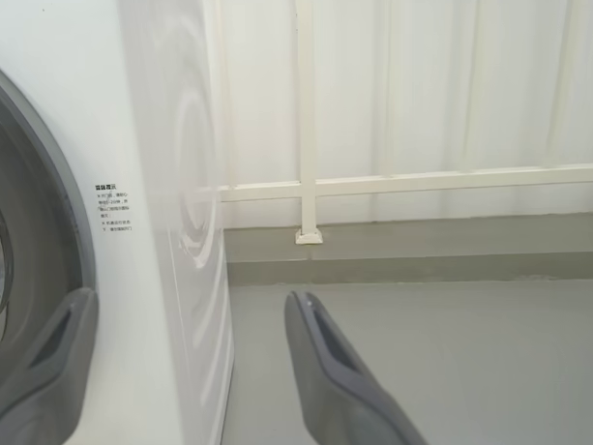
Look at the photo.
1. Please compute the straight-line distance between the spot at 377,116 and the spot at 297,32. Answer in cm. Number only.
32.3
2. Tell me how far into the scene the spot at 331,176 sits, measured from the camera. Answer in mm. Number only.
1480
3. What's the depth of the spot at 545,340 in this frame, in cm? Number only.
109.3
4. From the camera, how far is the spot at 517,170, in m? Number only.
1.428
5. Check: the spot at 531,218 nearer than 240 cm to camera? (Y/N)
Y
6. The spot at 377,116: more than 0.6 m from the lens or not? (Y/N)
Y
